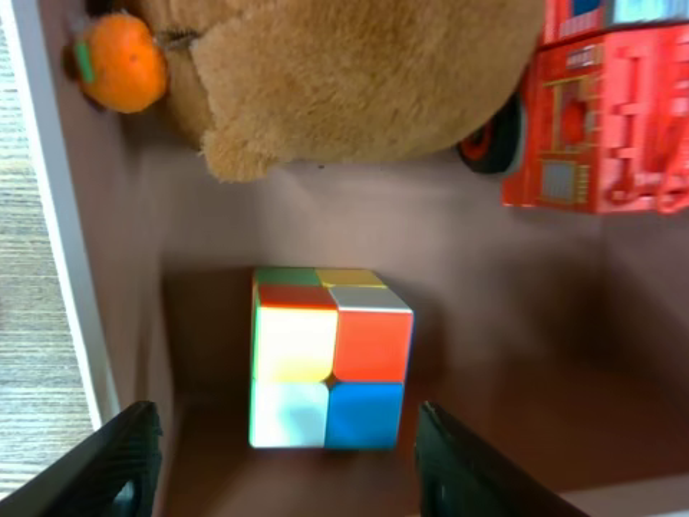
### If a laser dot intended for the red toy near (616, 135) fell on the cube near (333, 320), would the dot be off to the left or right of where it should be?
left

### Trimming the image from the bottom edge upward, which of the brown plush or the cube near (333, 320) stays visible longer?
the brown plush

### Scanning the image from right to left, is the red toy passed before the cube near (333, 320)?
yes

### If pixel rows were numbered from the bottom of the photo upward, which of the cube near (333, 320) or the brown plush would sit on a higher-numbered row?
the brown plush

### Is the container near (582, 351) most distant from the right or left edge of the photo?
left

